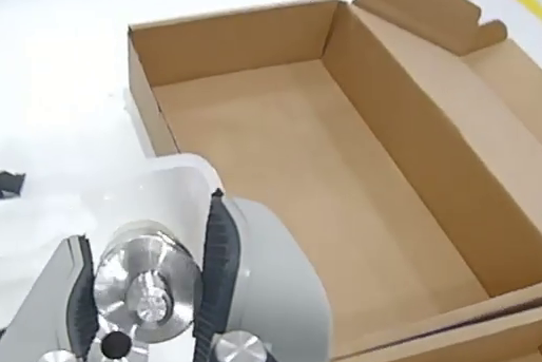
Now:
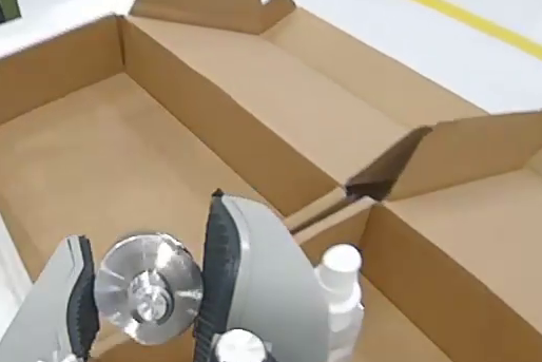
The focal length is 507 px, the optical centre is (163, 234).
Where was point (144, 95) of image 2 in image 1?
[337, 91]
